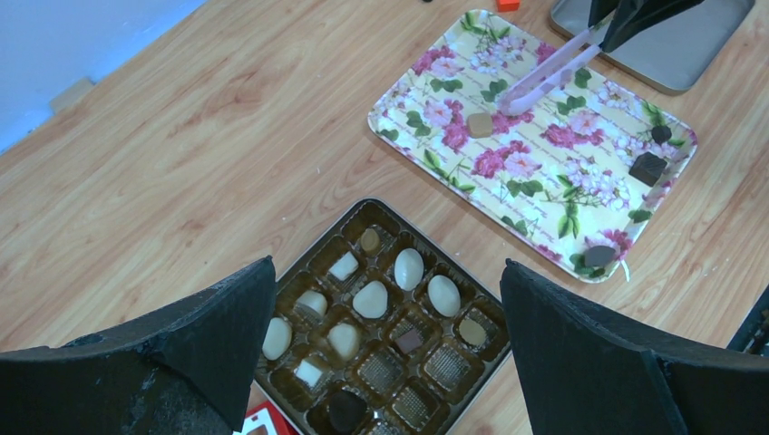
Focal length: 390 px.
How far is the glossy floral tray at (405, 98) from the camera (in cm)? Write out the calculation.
True span ≈ 29.8 cm
Edges: (415, 63), (653, 215)
Span in the image = √((653 - 415)² + (215 - 63)²) = 282 px
Distance from the camera = focal length · true span / span in the image = 390 · 29.8 / 282 = 41.2 cm
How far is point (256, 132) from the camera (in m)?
0.448
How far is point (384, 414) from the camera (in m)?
0.340
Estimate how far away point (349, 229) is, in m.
0.365
